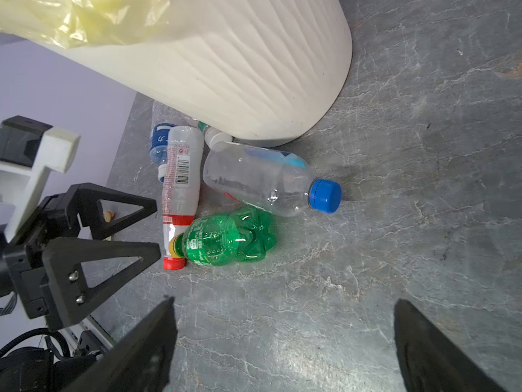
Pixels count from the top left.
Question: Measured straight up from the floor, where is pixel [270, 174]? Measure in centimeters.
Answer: About 6.4 centimeters

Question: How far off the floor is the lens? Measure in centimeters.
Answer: About 26.1 centimeters

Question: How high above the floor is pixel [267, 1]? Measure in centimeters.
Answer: About 15.2 centimeters

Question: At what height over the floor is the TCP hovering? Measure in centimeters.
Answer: About 17.4 centimeters

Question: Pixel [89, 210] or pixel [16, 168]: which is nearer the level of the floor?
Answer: Pixel [89, 210]

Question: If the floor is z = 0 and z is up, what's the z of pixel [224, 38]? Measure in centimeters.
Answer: About 16.4 centimeters

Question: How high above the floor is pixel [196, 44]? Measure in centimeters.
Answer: About 17.7 centimeters

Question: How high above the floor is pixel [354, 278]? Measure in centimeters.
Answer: About 0.0 centimeters

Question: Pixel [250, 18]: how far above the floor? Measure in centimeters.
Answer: About 15.7 centimeters

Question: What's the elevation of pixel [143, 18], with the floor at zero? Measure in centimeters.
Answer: About 21.6 centimeters

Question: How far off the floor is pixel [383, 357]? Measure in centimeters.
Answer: About 0.0 centimeters

